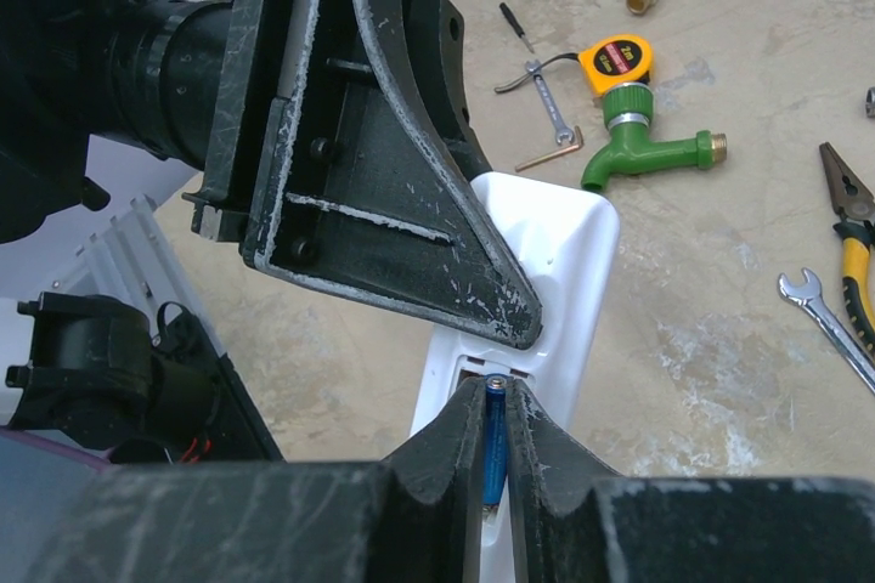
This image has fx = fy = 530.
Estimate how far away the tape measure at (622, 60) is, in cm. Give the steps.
True span ≈ 5.5 cm
Opposite edges: (586, 72), (651, 52)
Apparent span = √((651 - 586)² + (72 - 52)²) = 68 px
Distance = focal length · true span / apparent span = 530 · 5.5 / 68 = 42.9 cm
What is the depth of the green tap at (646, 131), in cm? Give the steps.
True span ≈ 6.9 cm
Opposite edges: (637, 83), (655, 171)
Apparent span = √((655 - 637)² + (171 - 83)²) = 90 px
Distance = focal length · true span / apparent span = 530 · 6.9 / 90 = 40.6 cm
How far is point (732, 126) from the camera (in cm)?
40.3
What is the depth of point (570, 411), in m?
0.159
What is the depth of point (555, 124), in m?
0.453
